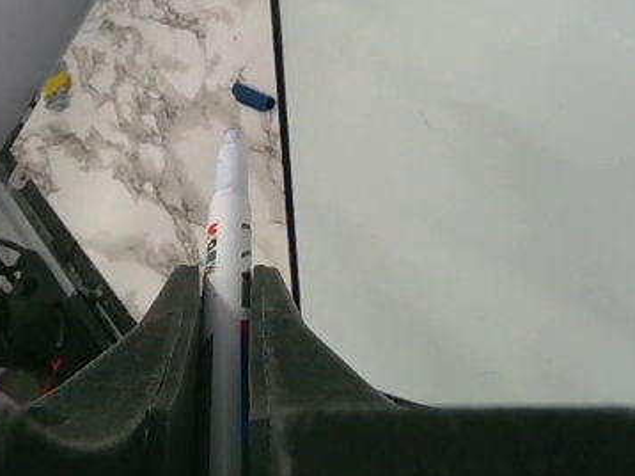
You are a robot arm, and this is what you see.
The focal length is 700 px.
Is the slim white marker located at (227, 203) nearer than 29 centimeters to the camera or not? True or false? true
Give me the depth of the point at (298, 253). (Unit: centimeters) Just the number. 41.0
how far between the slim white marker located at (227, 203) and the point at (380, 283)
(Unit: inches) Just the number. 9.3
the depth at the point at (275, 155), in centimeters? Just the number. 53.0
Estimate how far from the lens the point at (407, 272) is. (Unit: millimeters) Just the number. 369
